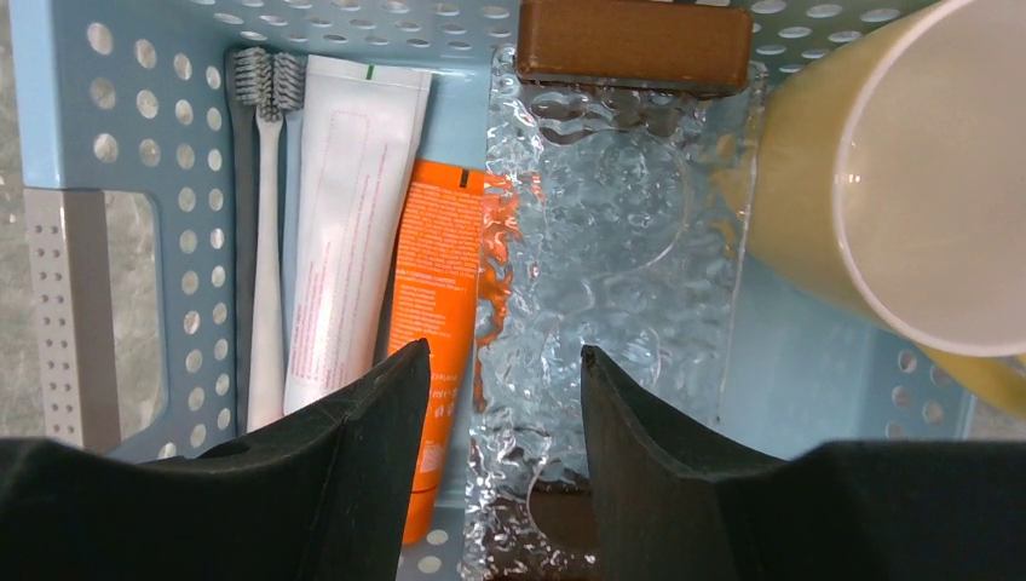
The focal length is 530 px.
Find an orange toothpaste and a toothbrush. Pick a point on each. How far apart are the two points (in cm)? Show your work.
Orange toothpaste: pixel (439, 226), depth ≈ 20.9 cm
Toothbrush: pixel (289, 69), depth ≈ 19.4 cm
Gap across the image ≈ 7.8 cm
Depth gap = 20.9 − 19.4 = 1.5 cm
Distance = √(gap across the image² + depth gap²) = √(7.8² + 1.5²) = 7.9 cm
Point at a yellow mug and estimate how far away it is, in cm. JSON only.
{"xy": [888, 206], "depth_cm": 18.8}
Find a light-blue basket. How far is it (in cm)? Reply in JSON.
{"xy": [828, 380], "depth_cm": 22.8}
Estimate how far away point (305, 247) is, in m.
0.200
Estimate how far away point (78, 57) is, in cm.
13.8
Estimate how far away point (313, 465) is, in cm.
6.8
